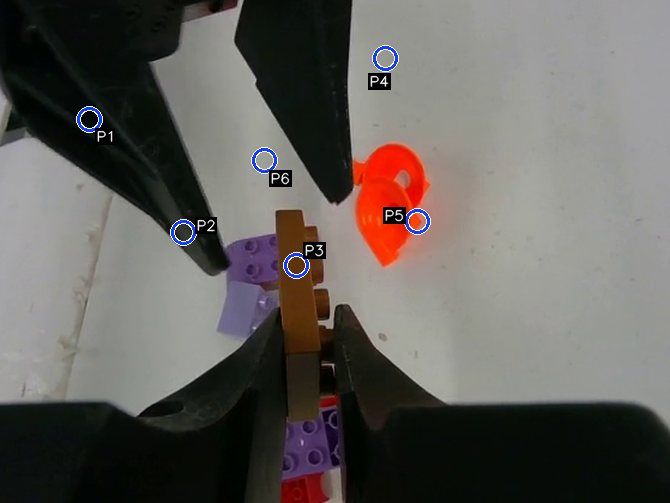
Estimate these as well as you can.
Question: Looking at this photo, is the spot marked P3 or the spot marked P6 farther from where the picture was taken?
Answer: The spot marked P6

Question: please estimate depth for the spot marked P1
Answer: 5.3 inches

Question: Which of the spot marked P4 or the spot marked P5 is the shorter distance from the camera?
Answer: The spot marked P5

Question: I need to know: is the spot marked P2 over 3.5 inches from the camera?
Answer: Yep

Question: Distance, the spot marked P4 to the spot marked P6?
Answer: 4.8 inches

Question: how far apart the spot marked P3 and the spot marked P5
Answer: 6.5 inches

